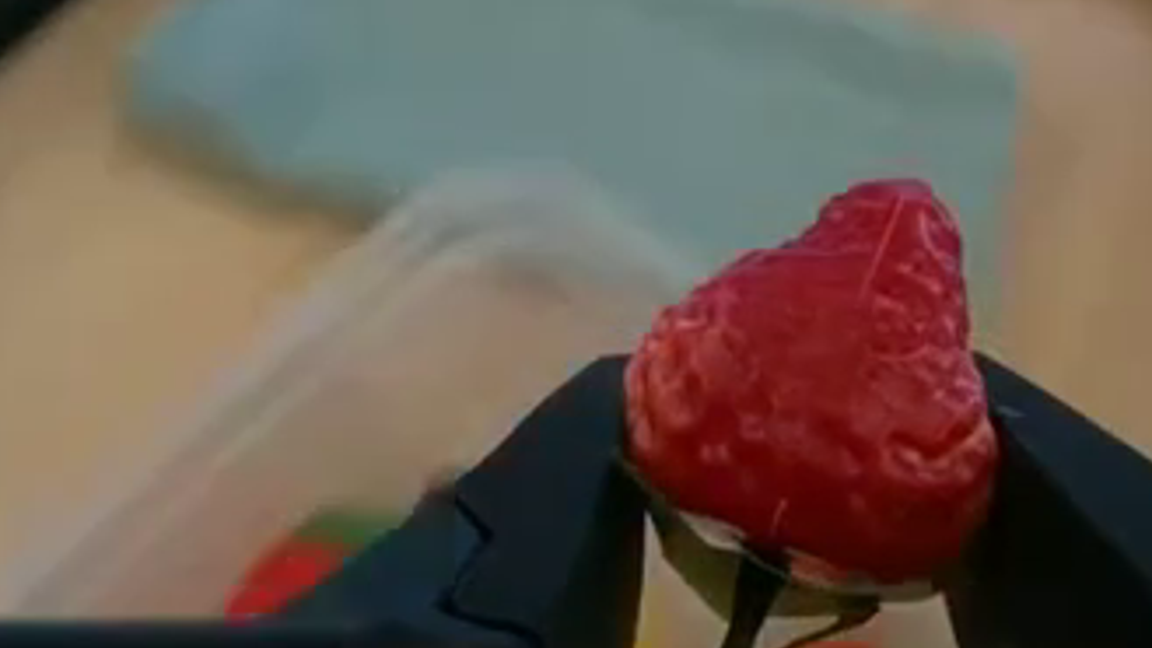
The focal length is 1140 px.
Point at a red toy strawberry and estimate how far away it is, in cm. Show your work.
Pixel: (810, 411)
Endpoints: (628, 433), (975, 367)
Size in the image = √((975 - 628)² + (433 - 367)²) = 353 px
Physical size ≈ 2.7 cm
Depth = focal length × physical size / size in the image = 1140 × 2.7 / 353 = 8.7 cm
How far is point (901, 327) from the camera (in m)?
0.09
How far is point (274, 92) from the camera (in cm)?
33.0
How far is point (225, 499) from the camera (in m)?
0.28
